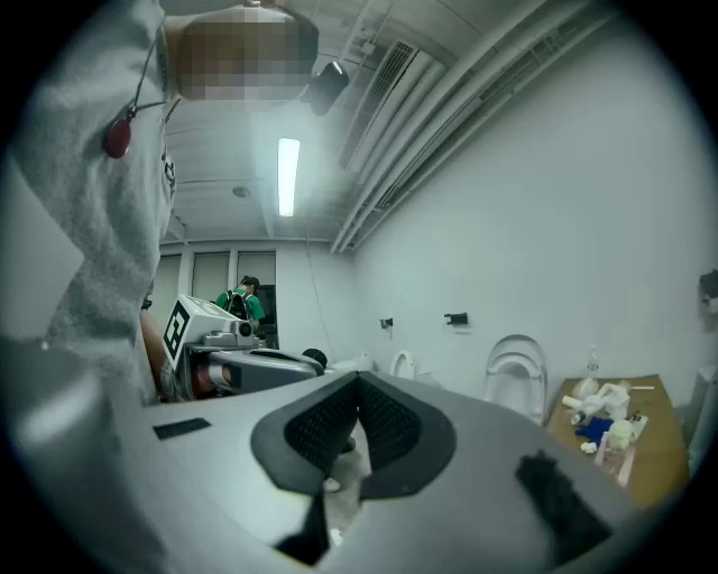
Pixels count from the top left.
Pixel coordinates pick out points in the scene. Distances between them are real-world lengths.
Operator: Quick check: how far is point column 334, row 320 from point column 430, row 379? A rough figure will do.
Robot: 1.9 m
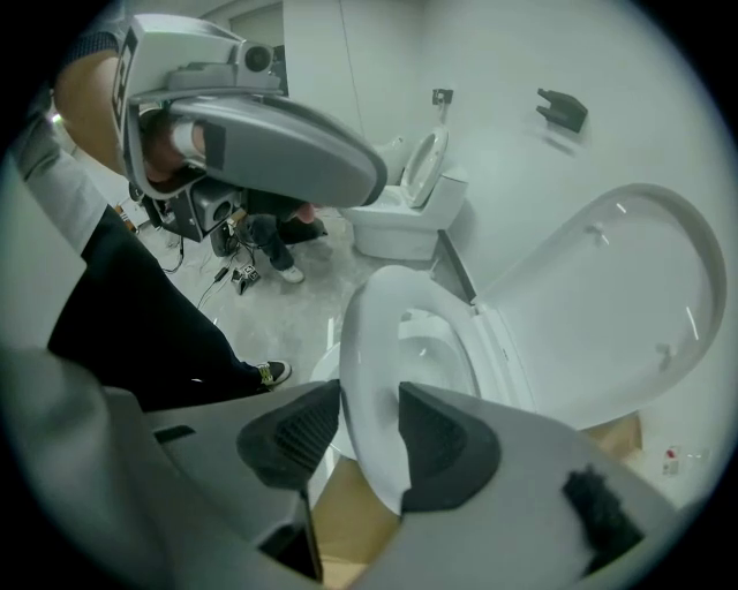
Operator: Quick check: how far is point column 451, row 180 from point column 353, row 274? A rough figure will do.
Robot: 0.7 m
